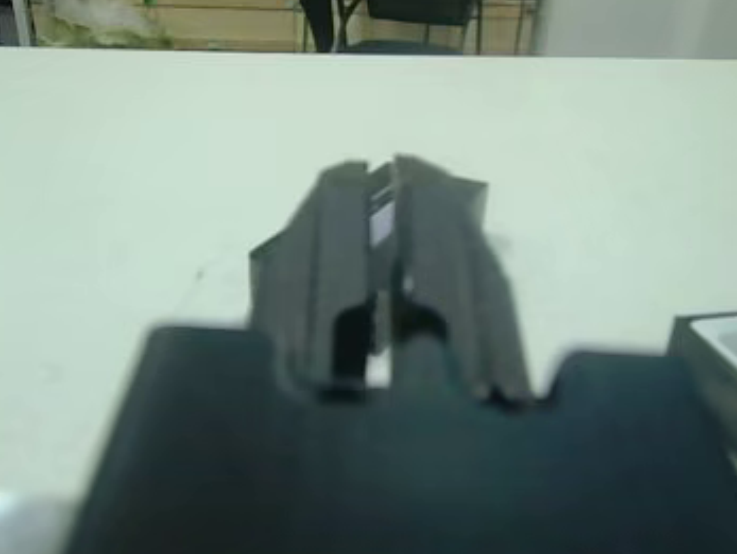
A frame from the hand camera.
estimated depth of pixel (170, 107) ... 17.9 inches
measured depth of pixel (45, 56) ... 23.3 inches
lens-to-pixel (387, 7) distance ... 87.5 inches
